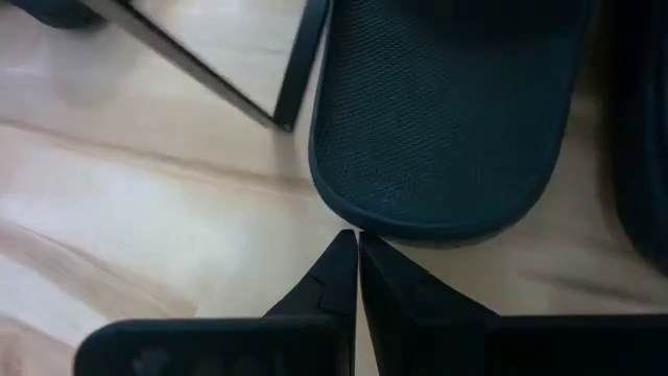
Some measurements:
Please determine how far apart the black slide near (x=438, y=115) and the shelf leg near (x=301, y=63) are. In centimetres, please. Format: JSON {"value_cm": 6.8}
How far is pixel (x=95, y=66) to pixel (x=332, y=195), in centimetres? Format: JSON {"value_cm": 17.5}
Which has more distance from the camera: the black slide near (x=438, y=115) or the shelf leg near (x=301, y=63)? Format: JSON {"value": "shelf leg"}
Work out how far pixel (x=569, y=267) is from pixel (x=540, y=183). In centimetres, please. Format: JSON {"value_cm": 2.8}
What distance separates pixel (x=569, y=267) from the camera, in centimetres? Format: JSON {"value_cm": 10.4}
